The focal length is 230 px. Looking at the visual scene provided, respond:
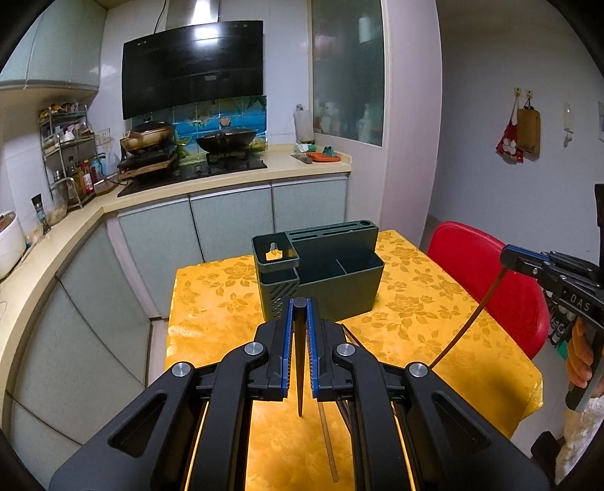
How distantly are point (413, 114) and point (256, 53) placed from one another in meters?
0.934

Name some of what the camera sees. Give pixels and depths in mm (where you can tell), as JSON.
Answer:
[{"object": "dark chopstick", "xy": [299, 370]}, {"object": "dark green utensil holder", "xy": [340, 280], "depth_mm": 355}, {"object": "yellow table", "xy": [211, 298], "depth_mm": 465}]

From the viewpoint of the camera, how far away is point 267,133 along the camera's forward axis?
1368 millimetres

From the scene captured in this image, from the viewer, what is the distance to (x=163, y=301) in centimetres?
109.3

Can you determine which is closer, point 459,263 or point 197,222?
point 459,263

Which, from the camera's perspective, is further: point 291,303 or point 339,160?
point 339,160

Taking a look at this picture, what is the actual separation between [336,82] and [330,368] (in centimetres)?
131.2

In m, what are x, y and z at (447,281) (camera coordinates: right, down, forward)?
(0.371, 0.085, 0.493)

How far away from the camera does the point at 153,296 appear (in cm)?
105.6

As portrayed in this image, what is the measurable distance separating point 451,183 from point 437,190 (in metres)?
0.215

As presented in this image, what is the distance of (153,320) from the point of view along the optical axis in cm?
115.9

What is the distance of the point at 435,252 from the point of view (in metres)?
0.878

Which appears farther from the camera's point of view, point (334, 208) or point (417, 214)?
point (334, 208)

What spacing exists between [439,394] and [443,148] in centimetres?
248.3

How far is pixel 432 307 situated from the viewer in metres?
0.428

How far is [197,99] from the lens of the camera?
1004mm

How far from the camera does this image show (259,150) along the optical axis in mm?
1400

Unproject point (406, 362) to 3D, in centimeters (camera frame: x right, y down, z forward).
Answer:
(18.1, 19.3, 32.9)
